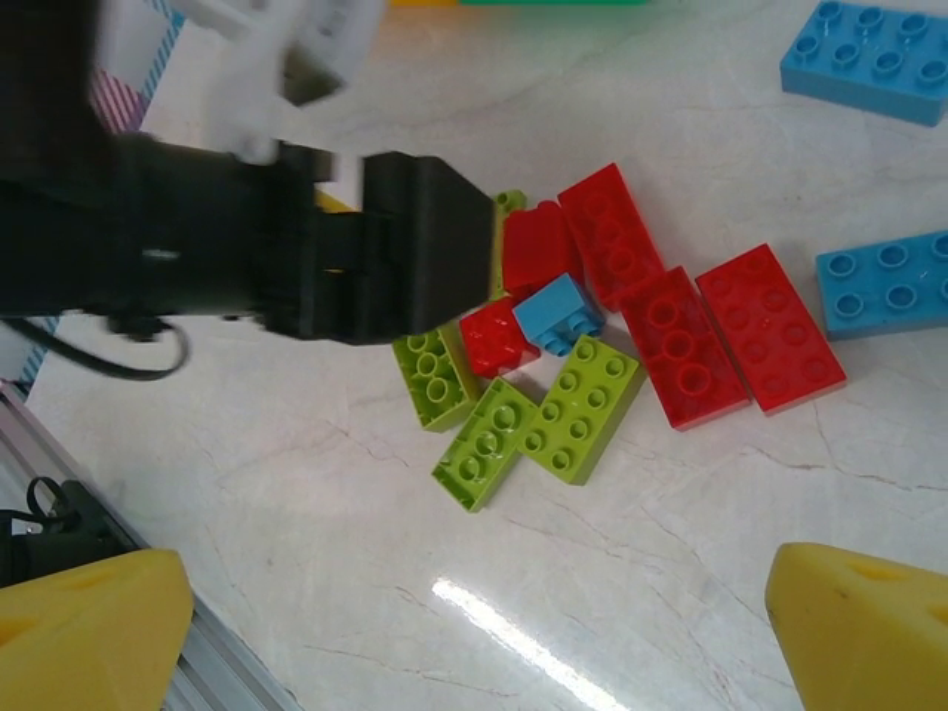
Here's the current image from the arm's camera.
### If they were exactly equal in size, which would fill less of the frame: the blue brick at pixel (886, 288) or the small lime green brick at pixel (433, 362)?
the small lime green brick

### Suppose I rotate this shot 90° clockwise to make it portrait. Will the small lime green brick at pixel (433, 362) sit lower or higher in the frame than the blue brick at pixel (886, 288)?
higher

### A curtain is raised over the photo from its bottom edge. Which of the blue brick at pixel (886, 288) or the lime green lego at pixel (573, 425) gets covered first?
the lime green lego

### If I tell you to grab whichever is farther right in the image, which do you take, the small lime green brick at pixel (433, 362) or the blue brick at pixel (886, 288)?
the blue brick

